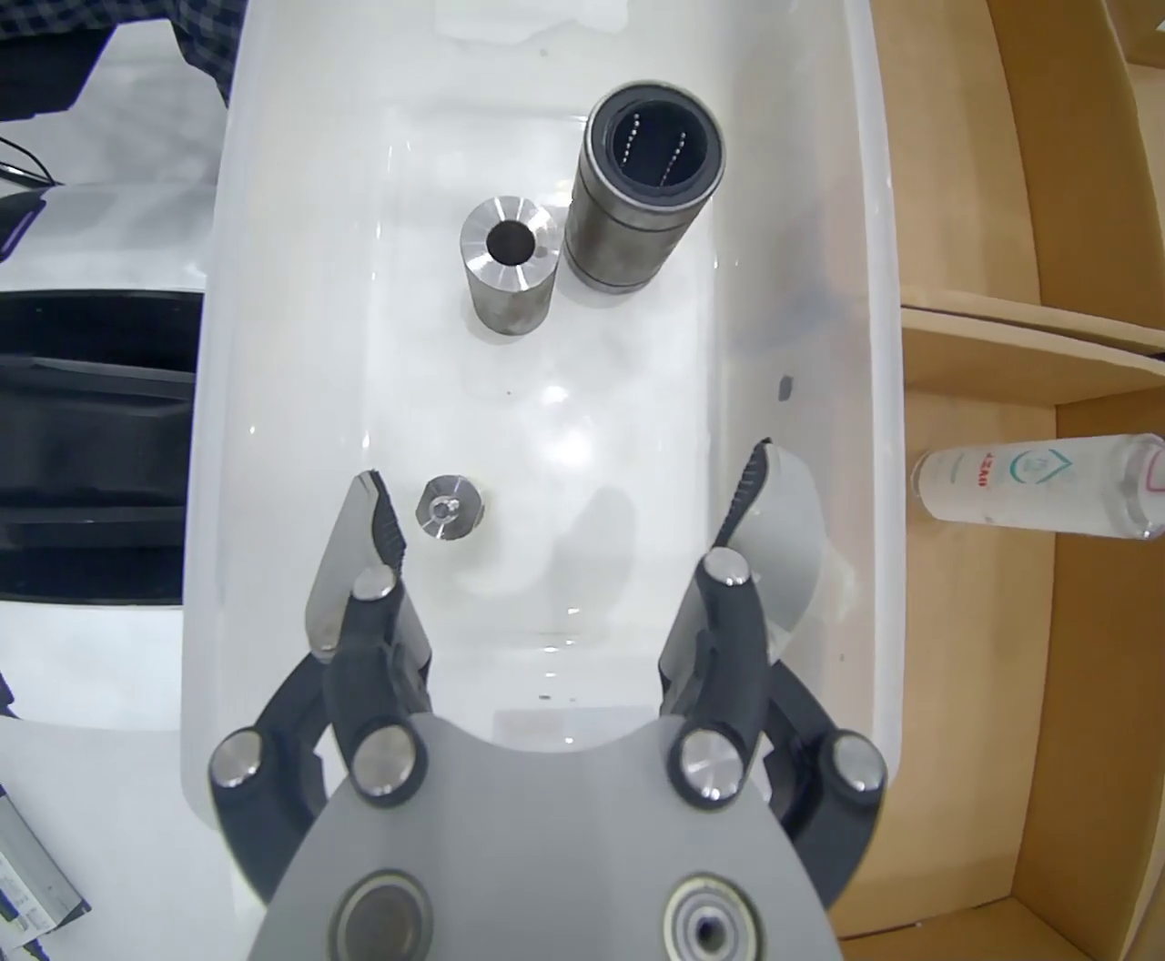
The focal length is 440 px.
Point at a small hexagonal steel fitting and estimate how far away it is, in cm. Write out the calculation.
Pixel: (450, 511)
Edges: (436, 537), (465, 478)
Span in pixels = √((465 − 436)² + (537 − 478)²) = 66 px
Actual span ≈ 2.5 cm
Distance = focal length × actual span ÷ span in pixels = 440 × 2.5 ÷ 66 = 16.7 cm
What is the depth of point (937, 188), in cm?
23.7
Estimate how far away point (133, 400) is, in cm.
47.1
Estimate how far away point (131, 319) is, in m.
0.445
